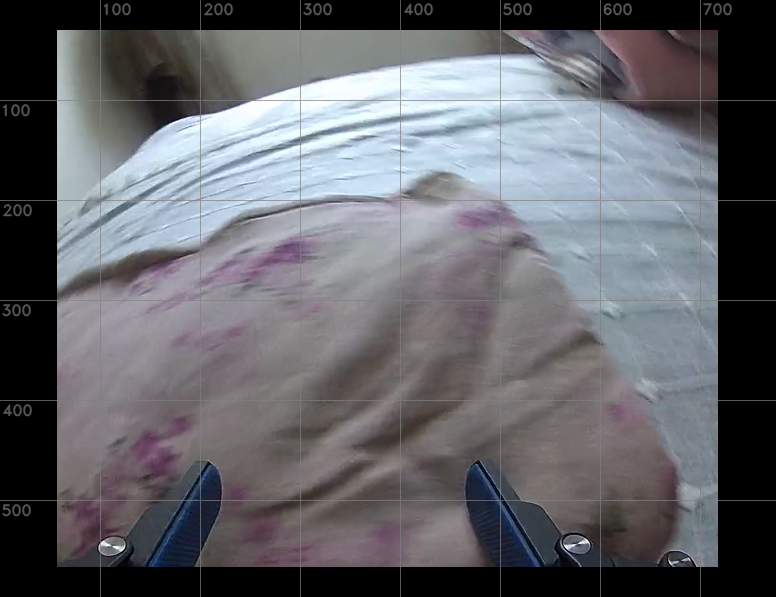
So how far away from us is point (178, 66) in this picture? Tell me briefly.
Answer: Estimated at 181.2 centimeters.
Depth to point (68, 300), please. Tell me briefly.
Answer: Somewhere near 29.9 centimeters.
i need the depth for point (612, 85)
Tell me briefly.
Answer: Roughly 67.1 centimeters from the viewpoint.
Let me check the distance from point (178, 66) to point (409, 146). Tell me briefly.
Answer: I'd say 212.2 centimeters.
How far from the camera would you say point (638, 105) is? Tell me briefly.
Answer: It's about 62.5 centimeters away.
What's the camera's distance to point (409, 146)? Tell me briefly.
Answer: The depth is 55.4 centimeters.
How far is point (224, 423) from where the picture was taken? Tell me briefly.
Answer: Depth: 15.1 centimeters.
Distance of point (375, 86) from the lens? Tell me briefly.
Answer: About 101.6 centimeters.
